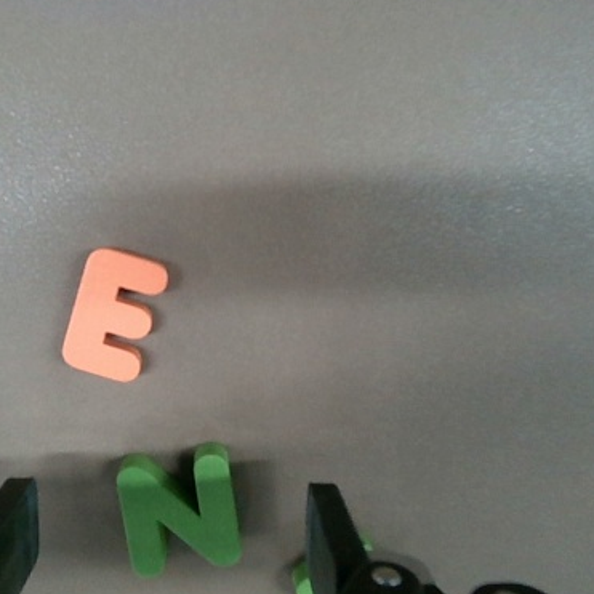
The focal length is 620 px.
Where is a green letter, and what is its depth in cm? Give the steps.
Pixel: (152, 506)
Edges: (123, 517), (232, 502)
Apparent size = sqrt((232 - 123)^2 + (517 - 502)^2) = 110 px
Real size ≈ 2.9 cm
Distance from the camera = focal length * real size / apparent size = 620 * 2.9 / 110 = 16.3 cm
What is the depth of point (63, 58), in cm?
15.5
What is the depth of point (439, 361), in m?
0.17
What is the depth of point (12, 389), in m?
0.17
